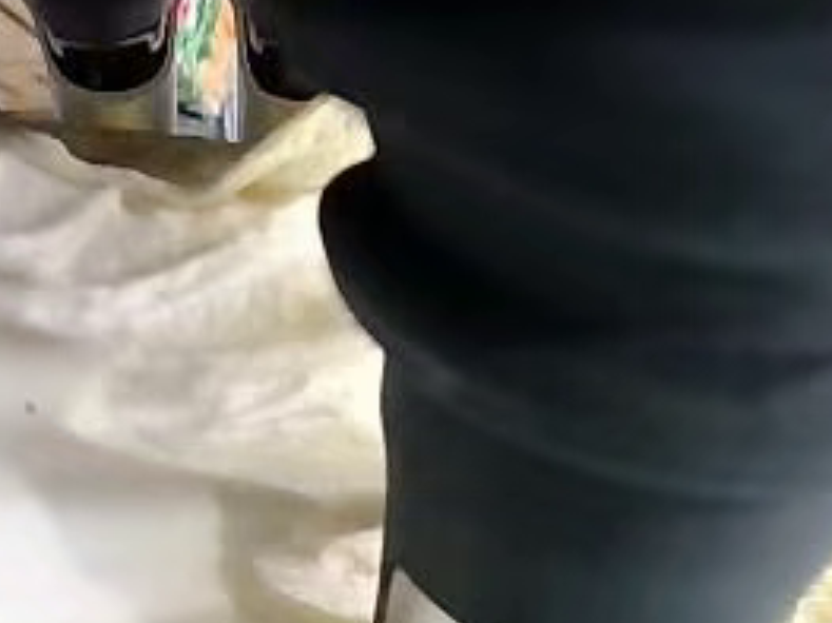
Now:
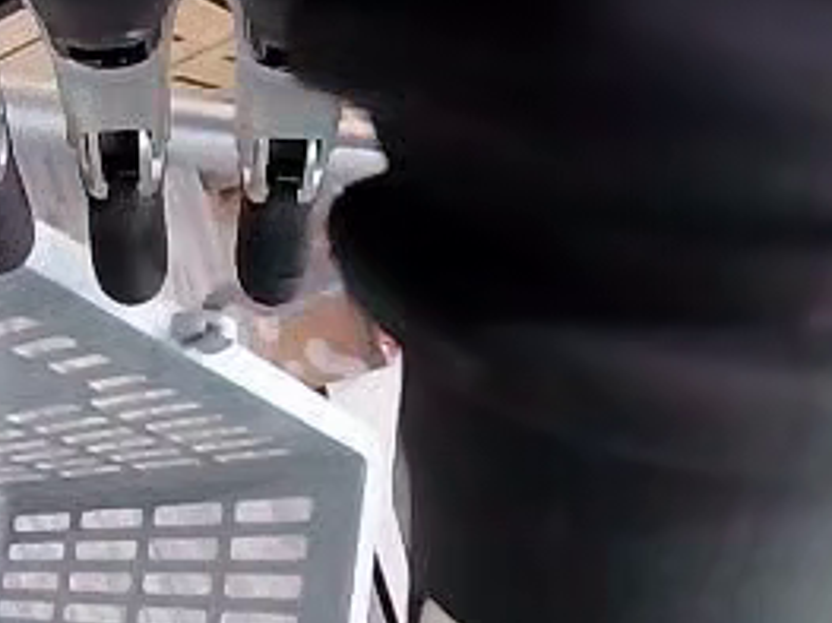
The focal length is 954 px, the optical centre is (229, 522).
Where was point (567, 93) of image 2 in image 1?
on the gripper
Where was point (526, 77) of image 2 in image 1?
on the gripper
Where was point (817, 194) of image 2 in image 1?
on the gripper
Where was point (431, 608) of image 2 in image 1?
on the gripper
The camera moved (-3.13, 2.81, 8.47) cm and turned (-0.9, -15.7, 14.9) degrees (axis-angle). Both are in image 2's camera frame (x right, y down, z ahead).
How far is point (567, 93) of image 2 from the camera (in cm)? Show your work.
Same point in image 1: it moves with the camera, so can't triangulate
Estimated depth ≈ 5.4 cm
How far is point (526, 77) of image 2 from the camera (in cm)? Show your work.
Same point in image 1: it moves with the camera, so can't triangulate
Estimated depth ≈ 5.5 cm
